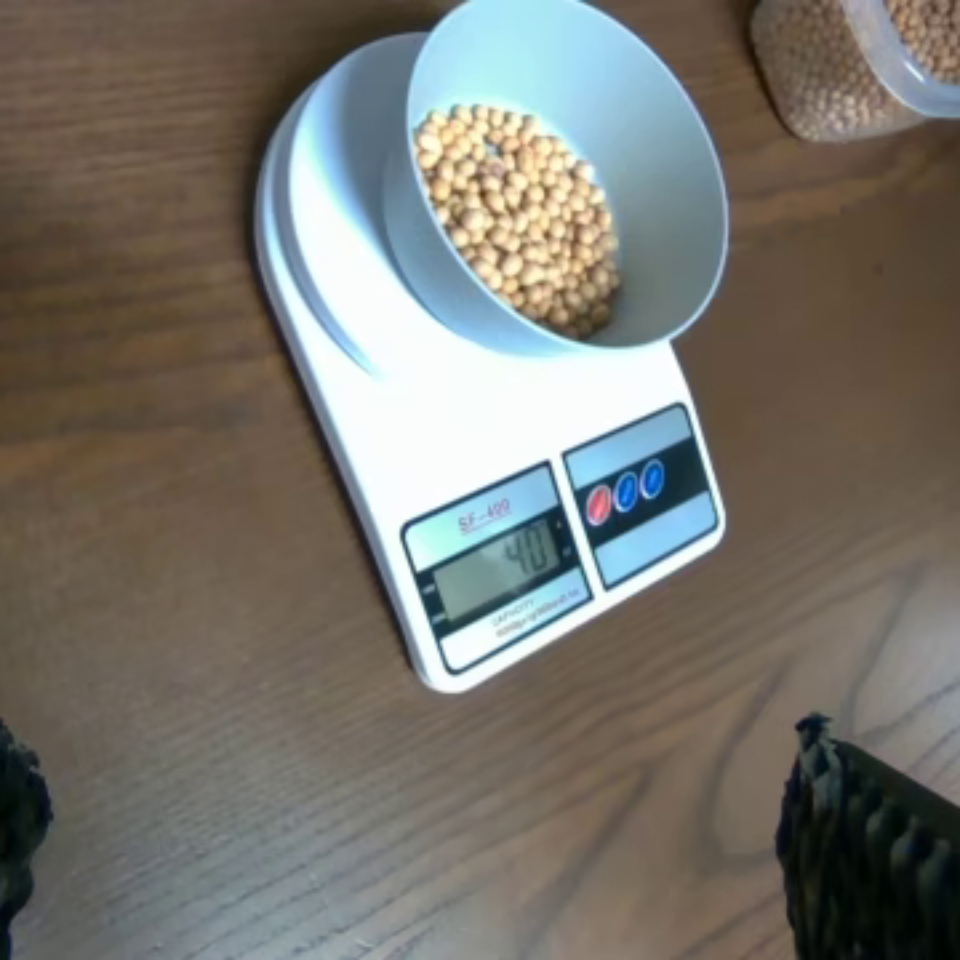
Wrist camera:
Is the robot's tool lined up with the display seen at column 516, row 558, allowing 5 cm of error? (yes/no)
No
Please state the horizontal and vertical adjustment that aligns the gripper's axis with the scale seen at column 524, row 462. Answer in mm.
Shift 38 mm right and 61 mm down.
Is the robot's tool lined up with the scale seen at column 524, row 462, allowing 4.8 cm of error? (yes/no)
No
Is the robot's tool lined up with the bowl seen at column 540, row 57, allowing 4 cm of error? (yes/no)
No
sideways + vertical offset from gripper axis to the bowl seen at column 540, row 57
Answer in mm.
Shift 41 mm right and 72 mm up.
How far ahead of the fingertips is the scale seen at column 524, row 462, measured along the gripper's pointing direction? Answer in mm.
About 216 mm, forward only.
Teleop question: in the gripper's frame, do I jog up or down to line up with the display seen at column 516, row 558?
Shift down.
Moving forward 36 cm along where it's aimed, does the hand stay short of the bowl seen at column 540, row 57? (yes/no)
No
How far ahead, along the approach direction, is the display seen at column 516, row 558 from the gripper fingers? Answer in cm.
Something like 19.7 cm.
